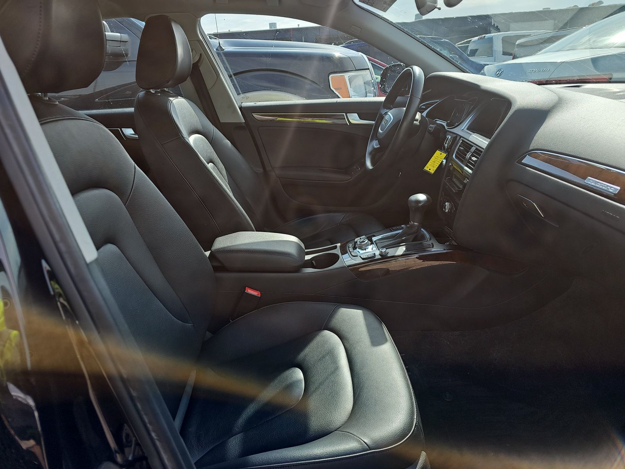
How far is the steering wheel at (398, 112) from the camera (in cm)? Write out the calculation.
Edges: (418, 66), (376, 172)
Actual span ≈ 40.0 cm
Span in pixels = √((418 - 376)² + (172 - 66)²) = 114 px
Focal length ≈ 410 px
Distance = focal length · actual span / span in pixels = 410 · 40.0 / 114 = 143.9 cm
